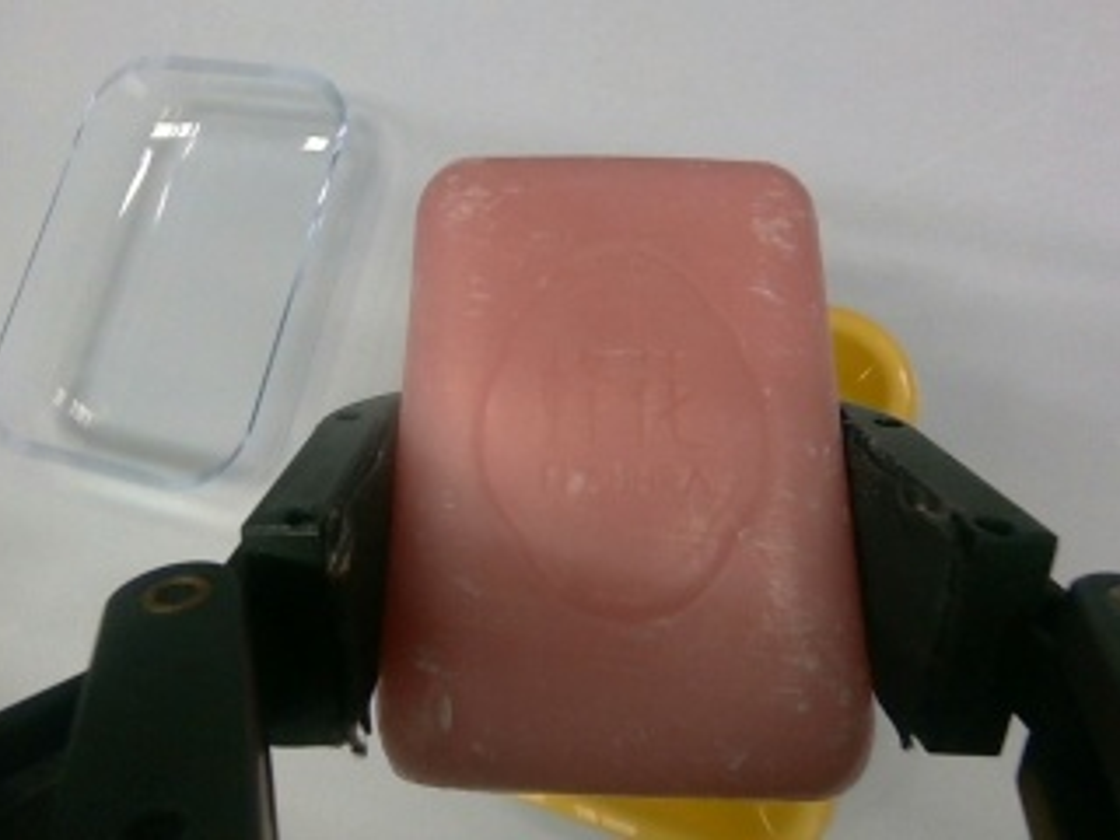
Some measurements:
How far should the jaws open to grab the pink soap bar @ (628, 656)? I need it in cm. Just about 4.7 centimeters.
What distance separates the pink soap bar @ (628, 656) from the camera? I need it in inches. Somewhere near 2.9 inches.
